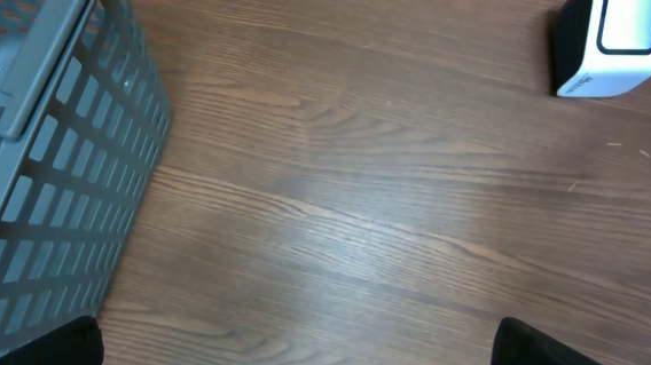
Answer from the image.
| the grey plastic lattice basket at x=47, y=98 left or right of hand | left |
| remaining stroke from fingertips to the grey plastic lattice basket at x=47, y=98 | 124 mm |
